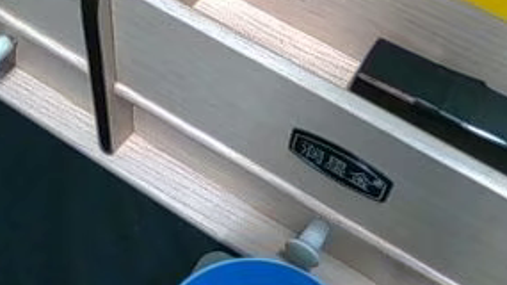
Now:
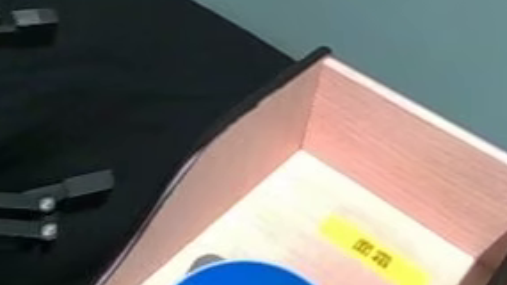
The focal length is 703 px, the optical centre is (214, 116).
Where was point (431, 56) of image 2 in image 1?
out of view
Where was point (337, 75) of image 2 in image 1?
out of view
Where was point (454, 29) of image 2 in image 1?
out of view
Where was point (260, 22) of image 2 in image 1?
out of view
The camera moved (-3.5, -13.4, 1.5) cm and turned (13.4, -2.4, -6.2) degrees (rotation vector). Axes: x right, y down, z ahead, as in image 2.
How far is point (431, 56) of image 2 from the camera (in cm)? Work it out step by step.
Match in image 1: out of view, so can't triangulate
Estimated depth ~ 46.1 cm
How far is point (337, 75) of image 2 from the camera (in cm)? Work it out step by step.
Match in image 1: out of view, so can't triangulate
Estimated depth ~ 30.1 cm
